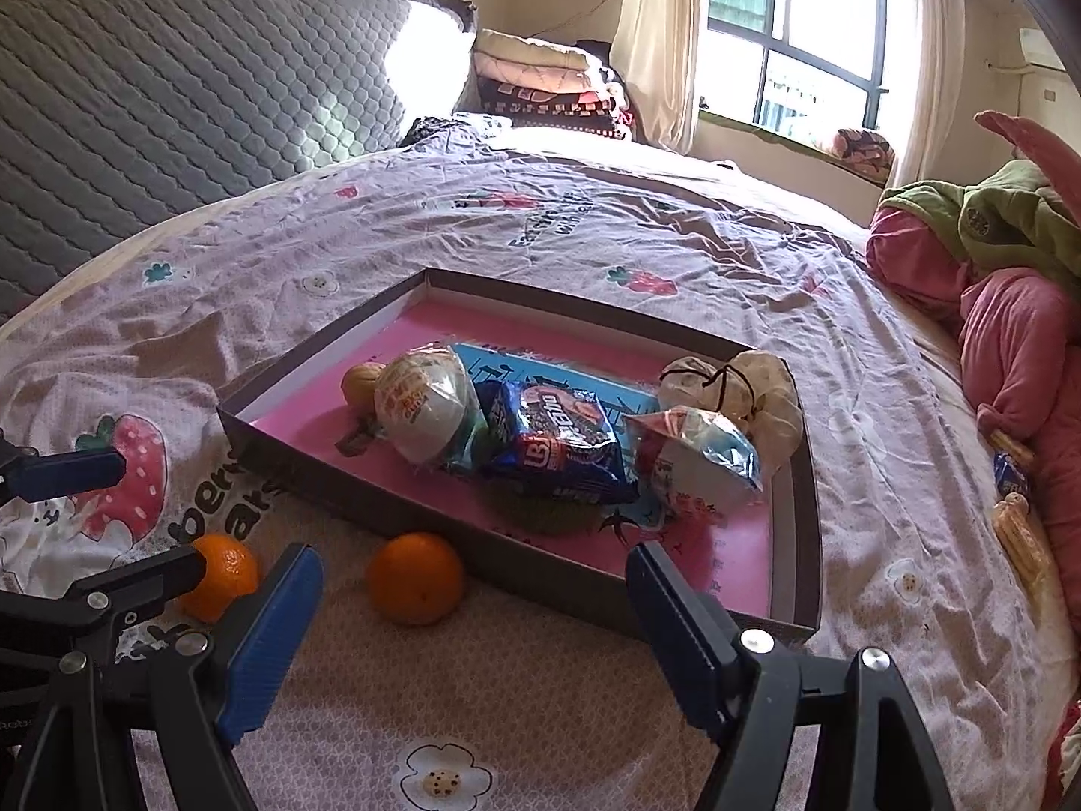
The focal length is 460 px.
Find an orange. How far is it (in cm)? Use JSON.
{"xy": [416, 574], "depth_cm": 16.3}
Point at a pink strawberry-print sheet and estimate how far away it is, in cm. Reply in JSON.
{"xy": [566, 710], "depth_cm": 14.6}
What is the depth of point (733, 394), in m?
0.22
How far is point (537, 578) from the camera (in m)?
0.17
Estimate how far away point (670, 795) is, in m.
0.12
